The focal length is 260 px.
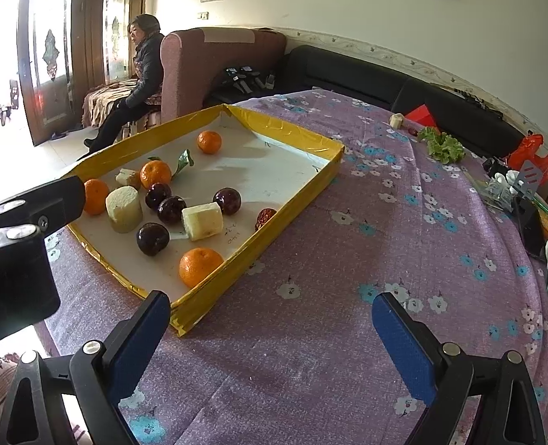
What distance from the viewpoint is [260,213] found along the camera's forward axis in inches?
9.82

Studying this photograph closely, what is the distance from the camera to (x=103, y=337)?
14.0 cm

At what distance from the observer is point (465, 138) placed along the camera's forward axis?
3.774 ft

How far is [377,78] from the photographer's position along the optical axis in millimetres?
1307

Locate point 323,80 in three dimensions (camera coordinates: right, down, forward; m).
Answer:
(0.324, -0.915, 1.456)

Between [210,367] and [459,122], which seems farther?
[459,122]

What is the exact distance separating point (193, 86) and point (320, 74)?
2.659 feet

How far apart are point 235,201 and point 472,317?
280 millimetres

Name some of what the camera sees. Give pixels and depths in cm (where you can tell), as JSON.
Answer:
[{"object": "yellow-rimmed tray", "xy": [312, 187], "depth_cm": 26.7}, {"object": "purple flowered cloth", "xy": [422, 233], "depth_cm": 28.6}, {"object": "red date", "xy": [265, 216]}]

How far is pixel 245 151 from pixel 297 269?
210mm

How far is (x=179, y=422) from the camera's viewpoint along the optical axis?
0.368 ft

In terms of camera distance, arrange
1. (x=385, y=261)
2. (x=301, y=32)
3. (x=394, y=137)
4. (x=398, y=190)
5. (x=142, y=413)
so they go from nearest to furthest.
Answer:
(x=142, y=413) → (x=385, y=261) → (x=398, y=190) → (x=394, y=137) → (x=301, y=32)

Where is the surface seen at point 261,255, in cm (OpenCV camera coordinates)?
(-1.1, 3.0, 23.0)

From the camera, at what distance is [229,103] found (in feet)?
4.255

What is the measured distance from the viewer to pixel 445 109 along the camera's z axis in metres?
1.156

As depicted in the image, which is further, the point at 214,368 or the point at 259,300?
the point at 259,300

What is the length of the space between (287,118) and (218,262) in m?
0.392

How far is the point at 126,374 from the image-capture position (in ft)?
0.201
